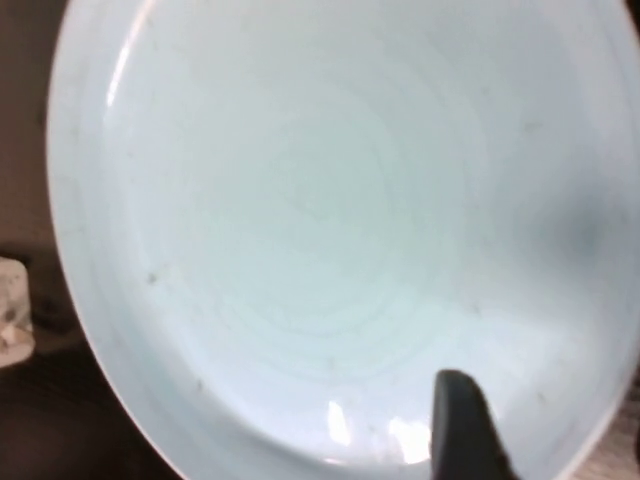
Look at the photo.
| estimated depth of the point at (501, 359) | 0.159 meters |
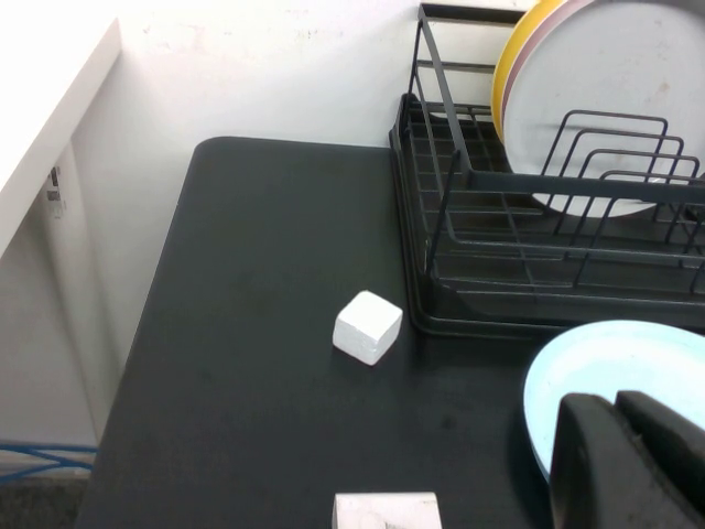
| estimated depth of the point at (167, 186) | 0.769 meters |
